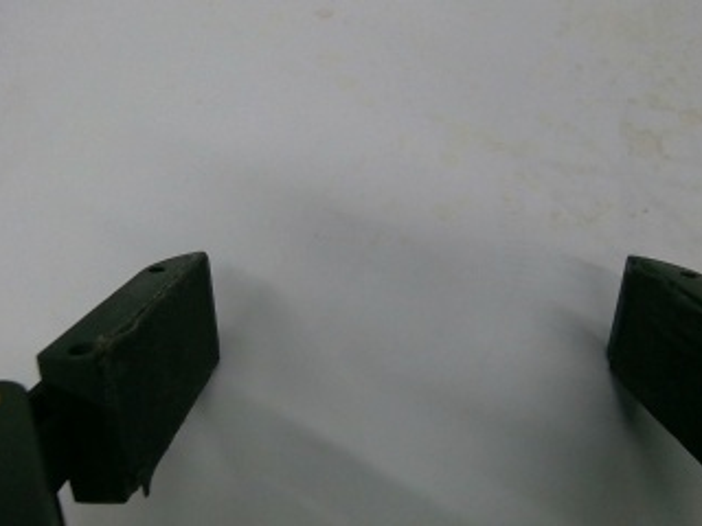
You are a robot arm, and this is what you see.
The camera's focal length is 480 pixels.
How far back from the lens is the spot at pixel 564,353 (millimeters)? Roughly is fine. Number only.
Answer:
121
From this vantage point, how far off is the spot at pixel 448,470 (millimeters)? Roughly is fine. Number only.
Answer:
113
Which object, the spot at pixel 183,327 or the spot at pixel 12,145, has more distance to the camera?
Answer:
spot at pixel 12,145
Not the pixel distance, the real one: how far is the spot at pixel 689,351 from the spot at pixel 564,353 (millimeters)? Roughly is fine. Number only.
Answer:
46
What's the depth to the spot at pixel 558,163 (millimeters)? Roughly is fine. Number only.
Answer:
142
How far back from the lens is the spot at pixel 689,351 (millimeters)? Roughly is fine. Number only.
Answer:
76
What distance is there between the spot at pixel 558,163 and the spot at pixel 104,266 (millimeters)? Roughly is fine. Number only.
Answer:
137
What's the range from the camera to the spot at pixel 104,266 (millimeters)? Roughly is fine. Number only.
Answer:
138
